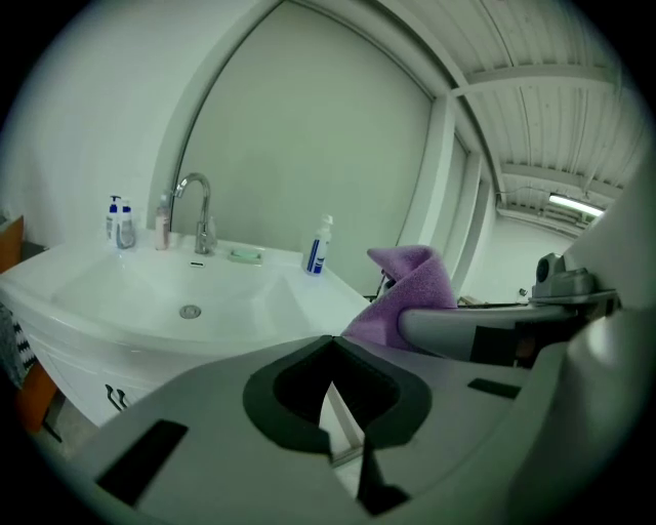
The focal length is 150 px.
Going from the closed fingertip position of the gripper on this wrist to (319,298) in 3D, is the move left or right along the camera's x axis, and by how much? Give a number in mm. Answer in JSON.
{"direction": "left", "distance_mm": 40}

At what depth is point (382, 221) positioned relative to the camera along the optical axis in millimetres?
1157

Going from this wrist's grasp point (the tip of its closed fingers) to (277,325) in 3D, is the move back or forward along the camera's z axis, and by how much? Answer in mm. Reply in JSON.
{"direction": "forward", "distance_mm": 300}

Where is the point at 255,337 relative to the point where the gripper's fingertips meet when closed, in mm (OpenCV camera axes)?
(-213, 157, 266)

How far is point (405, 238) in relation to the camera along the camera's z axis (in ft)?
4.13

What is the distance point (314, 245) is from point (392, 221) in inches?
34.64

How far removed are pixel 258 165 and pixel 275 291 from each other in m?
0.61

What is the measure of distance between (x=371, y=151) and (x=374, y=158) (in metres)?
0.05

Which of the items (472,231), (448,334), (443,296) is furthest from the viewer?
(472,231)

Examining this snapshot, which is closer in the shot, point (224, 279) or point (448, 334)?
point (448, 334)

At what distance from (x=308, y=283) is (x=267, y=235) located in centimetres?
43.8

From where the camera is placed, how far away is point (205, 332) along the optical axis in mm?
332

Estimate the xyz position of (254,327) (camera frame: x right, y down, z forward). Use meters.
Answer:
(-0.221, 0.194, 0.407)

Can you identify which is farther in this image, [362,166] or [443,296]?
[362,166]

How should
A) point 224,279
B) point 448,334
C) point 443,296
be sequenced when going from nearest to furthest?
point 448,334, point 443,296, point 224,279

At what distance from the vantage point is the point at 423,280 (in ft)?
0.32

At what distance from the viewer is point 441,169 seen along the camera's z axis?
1041 millimetres

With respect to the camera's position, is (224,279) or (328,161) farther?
(328,161)

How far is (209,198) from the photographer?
0.41m

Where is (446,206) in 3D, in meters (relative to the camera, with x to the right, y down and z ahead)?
(1.387, -0.656, 1.543)

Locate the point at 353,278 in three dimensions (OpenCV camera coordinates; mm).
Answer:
(181, 135, 1214)

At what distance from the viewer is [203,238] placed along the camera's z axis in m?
0.42

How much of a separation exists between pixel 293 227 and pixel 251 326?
0.59 metres

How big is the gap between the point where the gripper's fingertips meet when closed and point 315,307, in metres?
0.29

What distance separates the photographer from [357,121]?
0.78 m

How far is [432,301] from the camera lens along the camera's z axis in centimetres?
9.4

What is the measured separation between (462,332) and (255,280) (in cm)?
55.7
